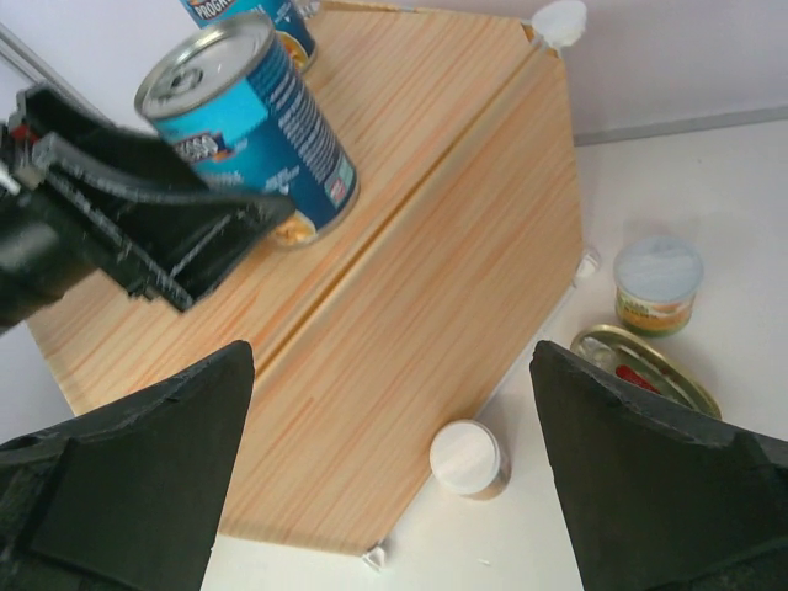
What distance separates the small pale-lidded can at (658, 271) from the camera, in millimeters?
Approx. 450 mm.

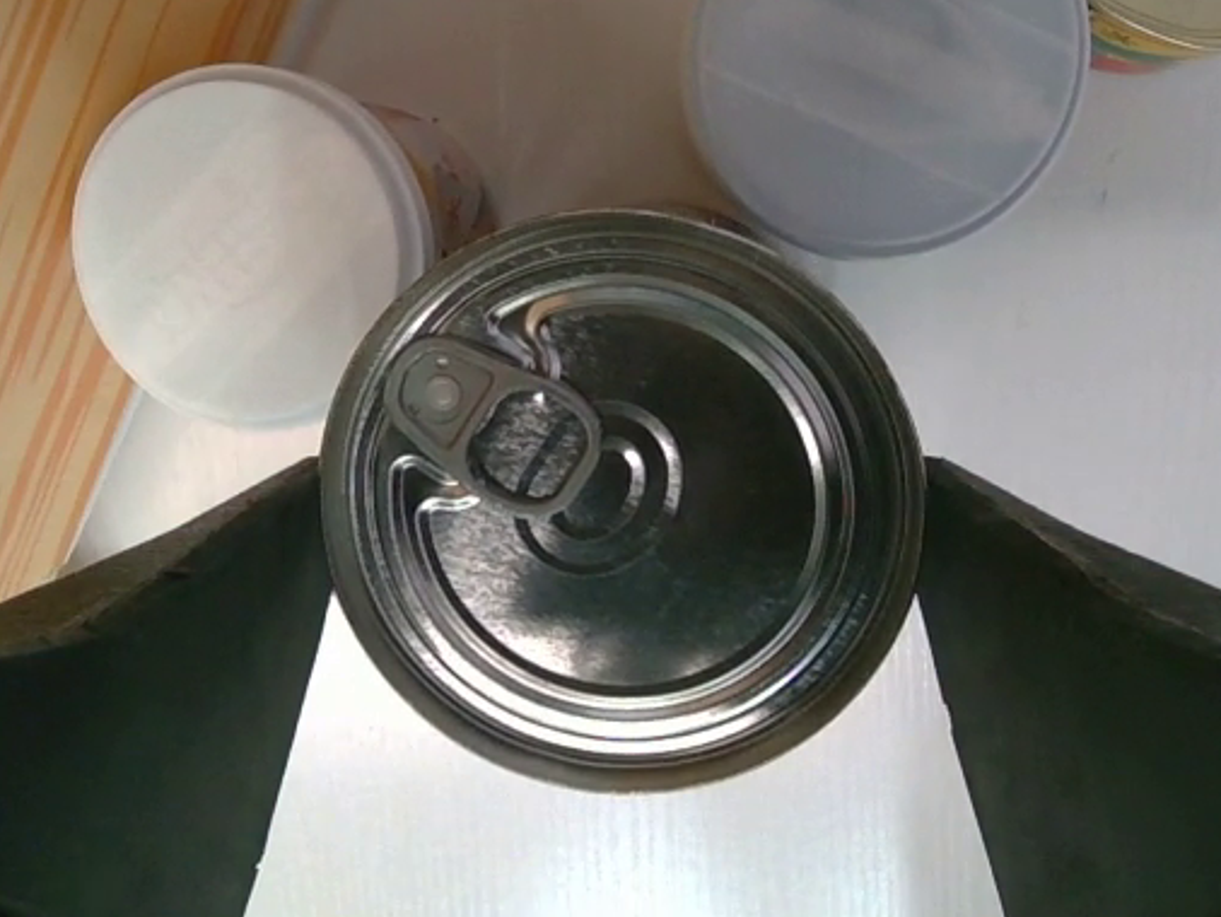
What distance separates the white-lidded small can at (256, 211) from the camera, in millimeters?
Approx. 165 mm.

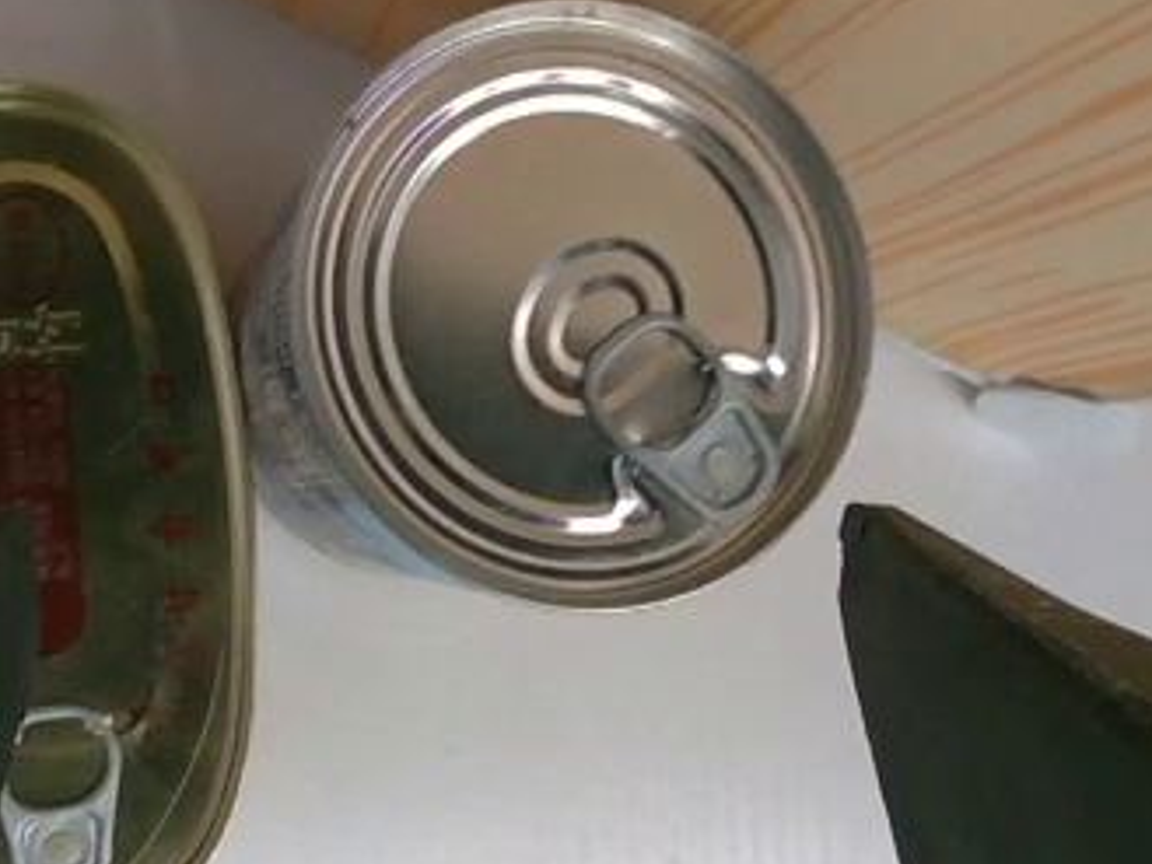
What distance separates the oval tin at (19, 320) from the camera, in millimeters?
Approx. 234 mm.

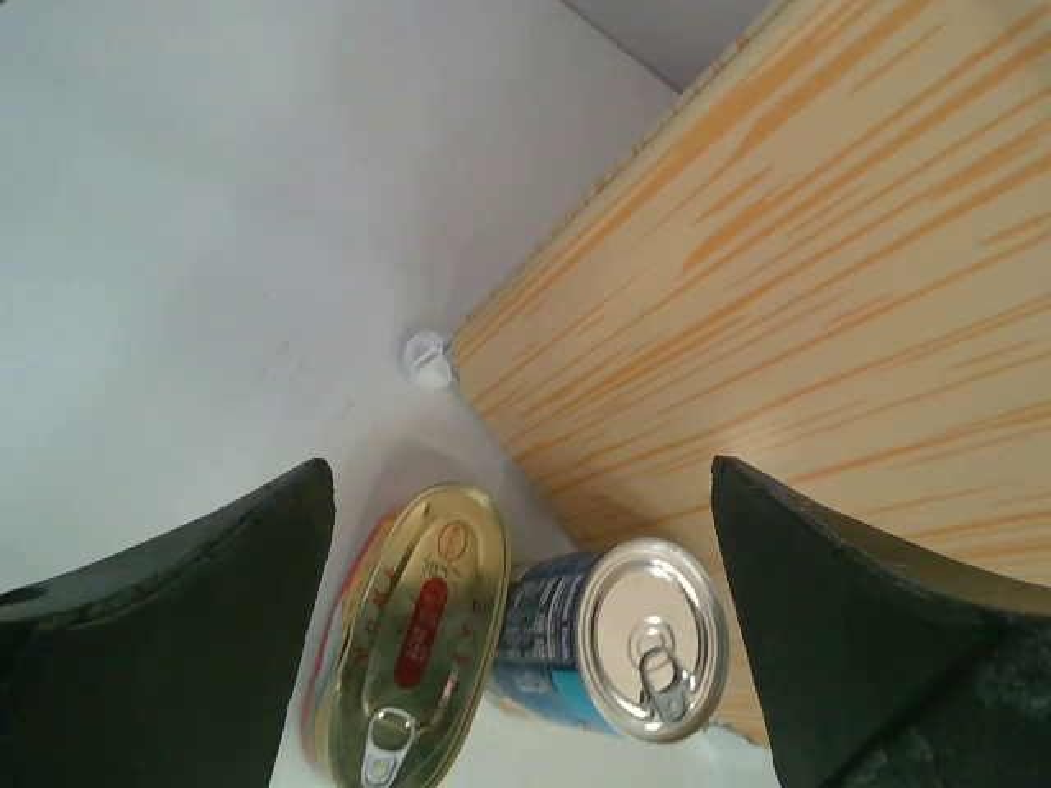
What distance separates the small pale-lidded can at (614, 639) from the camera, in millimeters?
Approx. 270 mm.

